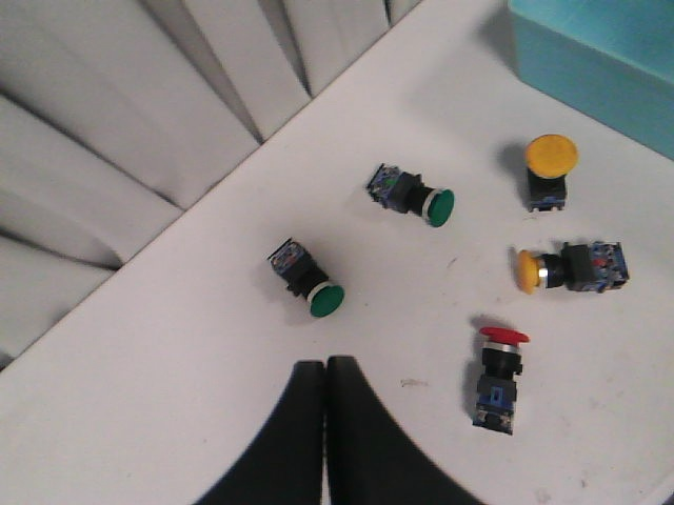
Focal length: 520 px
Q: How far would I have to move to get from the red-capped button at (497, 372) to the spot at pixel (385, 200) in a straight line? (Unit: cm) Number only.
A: 18.7
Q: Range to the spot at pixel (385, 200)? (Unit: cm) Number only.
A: 50.2
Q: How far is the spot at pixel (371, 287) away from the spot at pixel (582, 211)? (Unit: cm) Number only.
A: 20.4
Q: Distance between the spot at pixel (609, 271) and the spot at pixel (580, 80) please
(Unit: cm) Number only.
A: 17.3
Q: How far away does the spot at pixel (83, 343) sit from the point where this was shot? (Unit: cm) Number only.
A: 57.0
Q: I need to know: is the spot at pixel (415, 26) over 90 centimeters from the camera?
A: No.
